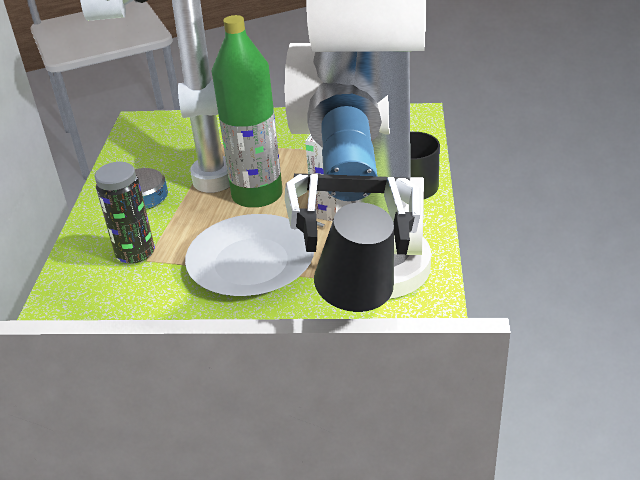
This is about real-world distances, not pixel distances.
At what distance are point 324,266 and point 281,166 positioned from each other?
705 millimetres

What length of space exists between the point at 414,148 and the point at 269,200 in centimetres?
26.0

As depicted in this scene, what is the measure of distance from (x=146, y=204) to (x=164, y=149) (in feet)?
0.64

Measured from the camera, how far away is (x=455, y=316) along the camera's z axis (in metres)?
1.14

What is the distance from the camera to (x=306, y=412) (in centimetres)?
88.7

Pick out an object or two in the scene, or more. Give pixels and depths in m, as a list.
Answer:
- bottle (246,118): 1.265 m
- cup (357,259): 0.749 m

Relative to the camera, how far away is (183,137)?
61.74 inches

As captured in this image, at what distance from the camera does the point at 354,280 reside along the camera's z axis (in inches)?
30.04

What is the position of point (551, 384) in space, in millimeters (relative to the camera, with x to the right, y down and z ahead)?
(595, 371, 2113)

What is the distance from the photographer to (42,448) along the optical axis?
3.131ft

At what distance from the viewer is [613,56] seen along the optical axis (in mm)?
3514

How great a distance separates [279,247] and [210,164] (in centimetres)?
21.8

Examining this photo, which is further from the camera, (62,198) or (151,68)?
(151,68)

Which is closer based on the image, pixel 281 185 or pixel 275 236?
pixel 275 236

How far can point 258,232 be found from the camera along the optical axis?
51.25 inches

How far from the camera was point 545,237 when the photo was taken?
8.476 feet

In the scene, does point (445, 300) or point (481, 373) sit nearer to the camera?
point (481, 373)

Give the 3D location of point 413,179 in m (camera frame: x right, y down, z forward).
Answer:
(0.130, -0.084, 1.141)
